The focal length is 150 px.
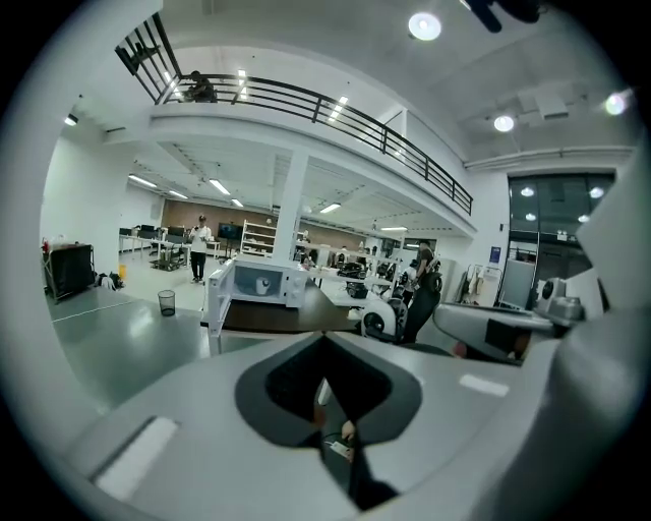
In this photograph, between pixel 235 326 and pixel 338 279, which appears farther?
pixel 338 279

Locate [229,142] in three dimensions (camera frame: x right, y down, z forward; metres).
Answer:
(-1.229, -1.553, 1.550)

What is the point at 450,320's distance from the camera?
0.333 feet

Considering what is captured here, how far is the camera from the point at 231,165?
2.733m

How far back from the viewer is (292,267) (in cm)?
91.0

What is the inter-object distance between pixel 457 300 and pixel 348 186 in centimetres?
451.8

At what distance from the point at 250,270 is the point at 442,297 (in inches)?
209.84

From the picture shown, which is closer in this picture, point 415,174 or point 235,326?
point 235,326

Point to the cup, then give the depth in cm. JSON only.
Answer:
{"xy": [263, 286], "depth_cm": 87.0}

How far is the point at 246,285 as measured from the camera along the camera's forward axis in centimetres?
88.5

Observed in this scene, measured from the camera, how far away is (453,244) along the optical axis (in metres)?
4.147

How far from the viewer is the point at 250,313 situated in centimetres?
71.6

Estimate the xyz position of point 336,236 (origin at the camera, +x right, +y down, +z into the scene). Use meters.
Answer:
(0.538, -0.959, 6.085)

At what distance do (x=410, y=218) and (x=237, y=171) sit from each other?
4.921m

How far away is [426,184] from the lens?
236.6 centimetres

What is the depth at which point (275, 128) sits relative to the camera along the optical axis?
5.133 feet

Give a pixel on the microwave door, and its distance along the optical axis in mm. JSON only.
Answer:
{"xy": [216, 302], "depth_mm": 467}

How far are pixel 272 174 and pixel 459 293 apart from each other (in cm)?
581.7

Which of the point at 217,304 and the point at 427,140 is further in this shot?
the point at 427,140
